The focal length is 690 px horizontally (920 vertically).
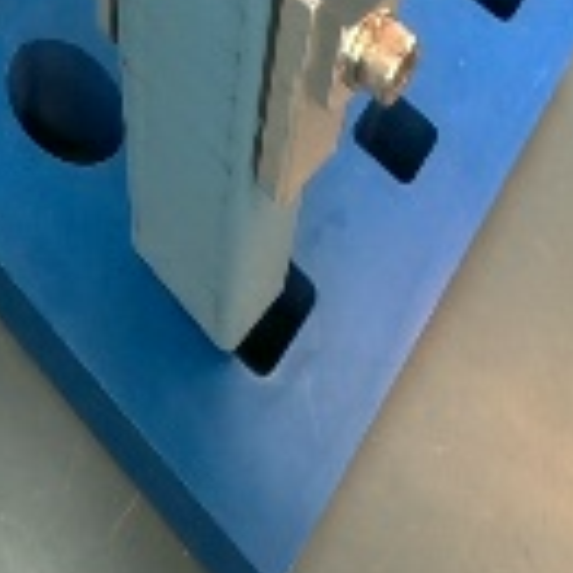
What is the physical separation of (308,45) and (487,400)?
0.177 metres

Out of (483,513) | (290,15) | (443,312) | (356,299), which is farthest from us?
(443,312)

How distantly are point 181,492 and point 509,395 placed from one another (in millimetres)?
134

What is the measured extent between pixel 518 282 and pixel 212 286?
0.154 m

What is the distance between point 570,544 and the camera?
25.2 cm

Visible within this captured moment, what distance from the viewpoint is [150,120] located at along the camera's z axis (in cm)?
15.5

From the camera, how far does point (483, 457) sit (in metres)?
0.256

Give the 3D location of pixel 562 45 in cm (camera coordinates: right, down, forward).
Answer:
(9.8, -6.6, 26.2)

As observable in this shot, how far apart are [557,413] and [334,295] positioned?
10.6cm

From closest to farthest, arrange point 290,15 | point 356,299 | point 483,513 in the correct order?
point 290,15, point 356,299, point 483,513

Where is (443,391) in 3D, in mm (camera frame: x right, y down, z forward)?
(55, 28, 261)

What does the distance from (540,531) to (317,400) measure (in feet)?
0.329

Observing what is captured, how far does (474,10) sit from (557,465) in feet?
0.408

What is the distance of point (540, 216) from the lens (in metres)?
0.297

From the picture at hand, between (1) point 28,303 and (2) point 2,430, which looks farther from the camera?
(2) point 2,430

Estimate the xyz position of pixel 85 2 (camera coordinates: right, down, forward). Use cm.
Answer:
(-7.0, -7.5, 22.7)

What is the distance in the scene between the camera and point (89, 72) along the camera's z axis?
0.226 metres

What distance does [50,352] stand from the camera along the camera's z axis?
20.5cm

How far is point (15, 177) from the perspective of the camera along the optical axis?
0.654 ft

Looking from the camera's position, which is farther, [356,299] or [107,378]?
[356,299]

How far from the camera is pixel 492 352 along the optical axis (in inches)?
10.67

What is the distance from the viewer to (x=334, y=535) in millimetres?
235

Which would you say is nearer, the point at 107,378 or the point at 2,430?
the point at 107,378
